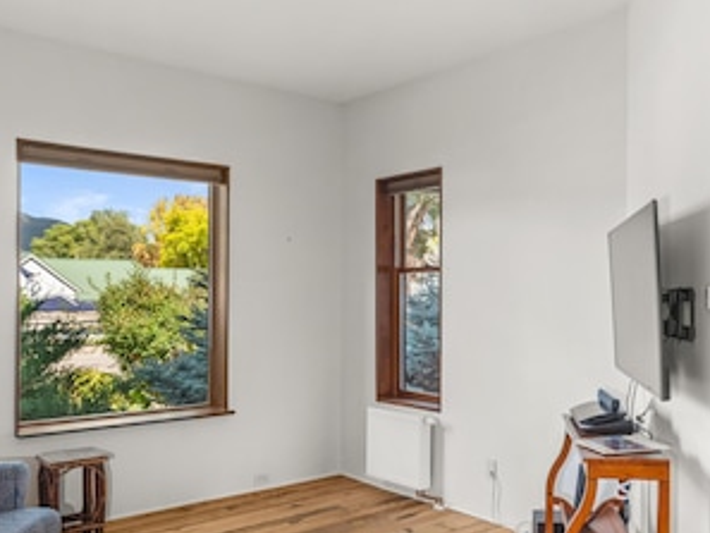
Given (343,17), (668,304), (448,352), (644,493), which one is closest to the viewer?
(668,304)

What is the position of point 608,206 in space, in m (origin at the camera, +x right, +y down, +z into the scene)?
(1.22, -0.29, 3.63)

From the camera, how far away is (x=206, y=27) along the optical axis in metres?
4.05

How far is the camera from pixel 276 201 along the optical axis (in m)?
5.15

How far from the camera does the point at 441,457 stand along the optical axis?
180 inches

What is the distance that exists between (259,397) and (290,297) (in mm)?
694

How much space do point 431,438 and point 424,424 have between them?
108 mm

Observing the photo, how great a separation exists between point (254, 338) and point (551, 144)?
89.2 inches

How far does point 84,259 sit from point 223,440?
1.38m

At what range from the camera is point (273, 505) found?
15.3 ft

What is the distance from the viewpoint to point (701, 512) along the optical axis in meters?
2.40

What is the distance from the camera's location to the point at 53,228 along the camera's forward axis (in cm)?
442

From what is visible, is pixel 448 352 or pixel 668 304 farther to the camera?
pixel 448 352

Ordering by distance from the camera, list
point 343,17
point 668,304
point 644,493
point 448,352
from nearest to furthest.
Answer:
point 668,304, point 644,493, point 343,17, point 448,352

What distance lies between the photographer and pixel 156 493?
457 cm

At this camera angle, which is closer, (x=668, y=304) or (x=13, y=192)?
(x=668, y=304)

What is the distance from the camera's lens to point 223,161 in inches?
193

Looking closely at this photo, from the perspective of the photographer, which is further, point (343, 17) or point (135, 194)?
point (135, 194)

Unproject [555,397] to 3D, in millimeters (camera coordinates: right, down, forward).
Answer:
(1041, 680, 3874)

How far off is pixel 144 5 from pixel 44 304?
1717 mm

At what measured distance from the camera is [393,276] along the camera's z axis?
5141mm

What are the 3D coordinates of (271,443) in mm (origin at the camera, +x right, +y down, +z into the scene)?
(-540, 1168, 5068)

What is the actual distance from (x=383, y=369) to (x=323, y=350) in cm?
49
